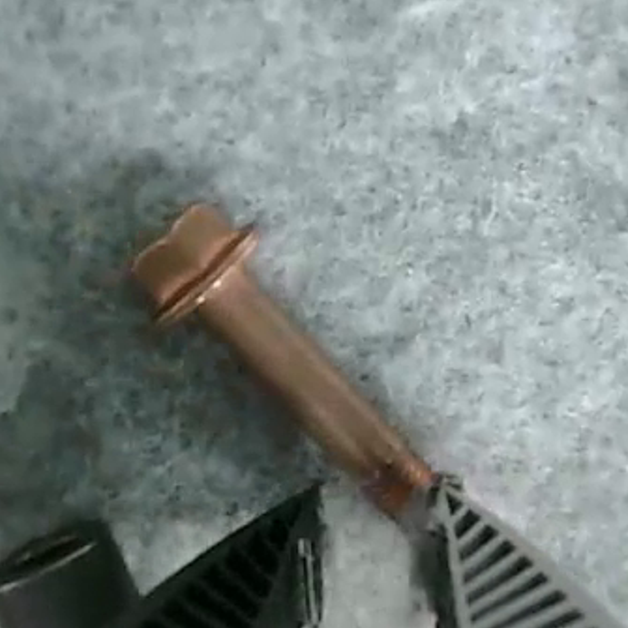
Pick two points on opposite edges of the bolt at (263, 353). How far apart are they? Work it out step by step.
Real span: about 5.5 cm
Edge pixels: (170, 227), (378, 507)
Apparent span = sqrt((378 - 170)^2 + (507 - 227)^2) = 349 px
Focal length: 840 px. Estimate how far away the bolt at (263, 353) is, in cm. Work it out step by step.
Depth = focal length * real span / apparent span = 840 * 5.5 / 349 = 13.2 cm
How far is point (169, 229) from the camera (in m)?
0.130
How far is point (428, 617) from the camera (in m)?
0.146
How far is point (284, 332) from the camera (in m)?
0.130
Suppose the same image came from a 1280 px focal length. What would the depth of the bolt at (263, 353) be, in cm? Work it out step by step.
Depth = focal length * real span / apparent span = 1280 * 5.5 / 349 = 20.2 cm
